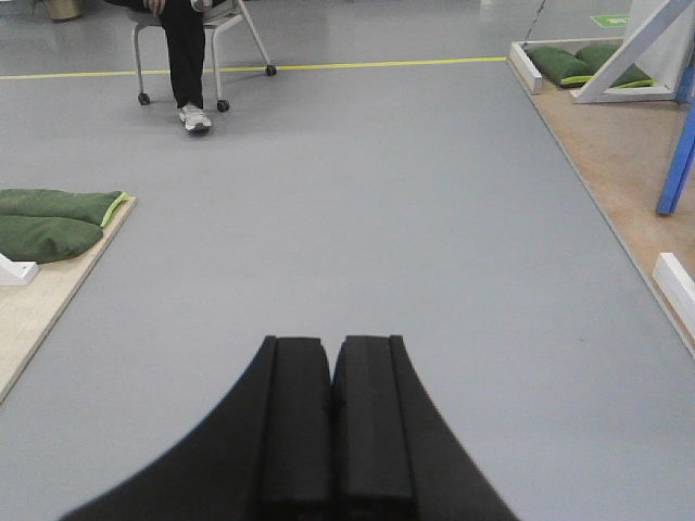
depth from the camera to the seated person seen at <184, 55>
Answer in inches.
94.4 inches, roughly.
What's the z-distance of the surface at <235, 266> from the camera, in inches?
The surface at <235, 266> sits about 63.1 inches away.
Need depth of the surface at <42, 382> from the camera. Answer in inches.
Looks like 50.6 inches.
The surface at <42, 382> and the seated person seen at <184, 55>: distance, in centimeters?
I'd say 159.7 centimeters.
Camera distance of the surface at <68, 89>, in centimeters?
I'd estimate 298.1 centimeters.
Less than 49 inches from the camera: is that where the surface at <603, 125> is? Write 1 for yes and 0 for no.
0
